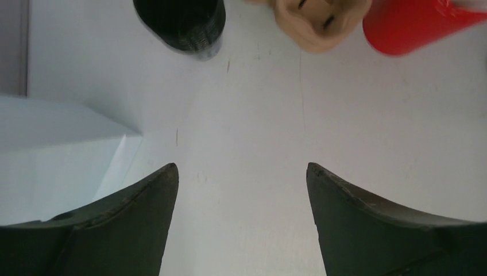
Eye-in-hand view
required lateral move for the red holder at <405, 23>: Right.
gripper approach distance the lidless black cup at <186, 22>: 17.6 centimetres.
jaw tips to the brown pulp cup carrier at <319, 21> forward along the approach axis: 26.9 centimetres.
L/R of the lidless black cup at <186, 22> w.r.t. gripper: Left.
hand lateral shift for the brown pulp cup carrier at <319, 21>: 10.8 centimetres right.
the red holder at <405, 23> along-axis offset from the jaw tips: 22.6 centimetres.
